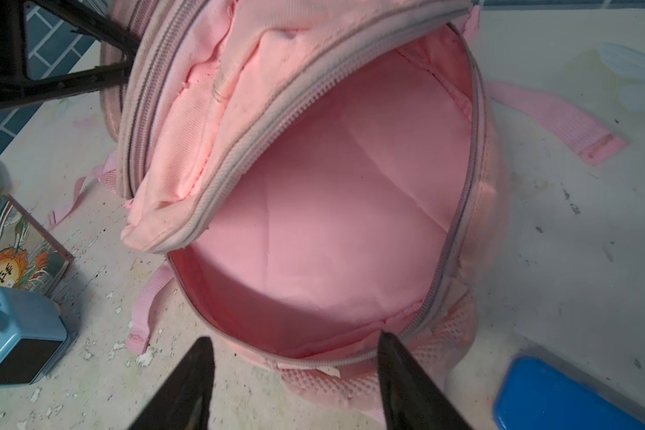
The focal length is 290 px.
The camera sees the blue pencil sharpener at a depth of 0.273 metres.
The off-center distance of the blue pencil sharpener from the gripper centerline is 0.263 metres left.
